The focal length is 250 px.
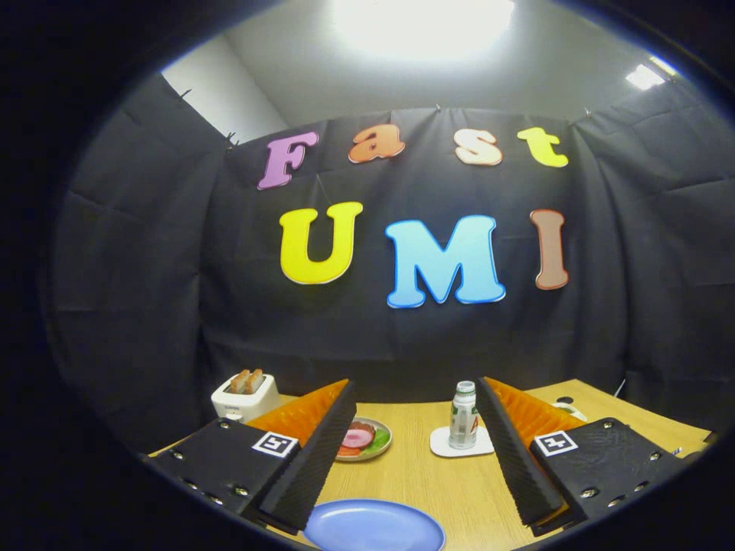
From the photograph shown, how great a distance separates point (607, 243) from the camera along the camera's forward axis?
544 millimetres

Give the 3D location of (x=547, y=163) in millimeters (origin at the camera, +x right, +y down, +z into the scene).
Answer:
(599, -468, 601)

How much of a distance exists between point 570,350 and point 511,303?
31.2 centimetres

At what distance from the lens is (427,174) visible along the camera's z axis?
2.197 feet

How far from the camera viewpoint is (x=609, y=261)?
0.541 m

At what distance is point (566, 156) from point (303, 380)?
1298mm

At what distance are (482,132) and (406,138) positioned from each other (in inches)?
10.71

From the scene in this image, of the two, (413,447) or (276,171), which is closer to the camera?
(413,447)

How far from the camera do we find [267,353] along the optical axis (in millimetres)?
718

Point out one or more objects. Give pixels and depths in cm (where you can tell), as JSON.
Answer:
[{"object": "white toaster", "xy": [242, 402], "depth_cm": 35.8}, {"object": "wooden table", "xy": [461, 490]}, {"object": "blue plate", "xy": [374, 526]}, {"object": "white coaster", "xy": [442, 444], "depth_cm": 39.9}, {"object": "small bottle", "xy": [463, 415], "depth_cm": 35.2}]

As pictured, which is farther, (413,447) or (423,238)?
(423,238)

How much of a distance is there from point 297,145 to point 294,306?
2.160 feet

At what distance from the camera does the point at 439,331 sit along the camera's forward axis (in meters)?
0.635

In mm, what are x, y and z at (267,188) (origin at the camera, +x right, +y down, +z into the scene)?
(-367, -340, 764)

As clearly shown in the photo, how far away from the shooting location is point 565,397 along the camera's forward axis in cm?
46.8

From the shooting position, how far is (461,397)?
1.208ft

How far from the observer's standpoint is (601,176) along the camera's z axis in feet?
1.774

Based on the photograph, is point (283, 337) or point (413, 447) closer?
point (413, 447)
